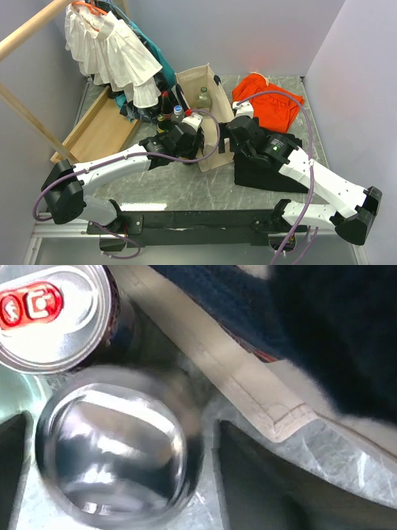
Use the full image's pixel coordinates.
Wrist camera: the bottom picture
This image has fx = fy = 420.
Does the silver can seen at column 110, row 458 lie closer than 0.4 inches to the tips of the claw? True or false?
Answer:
False.
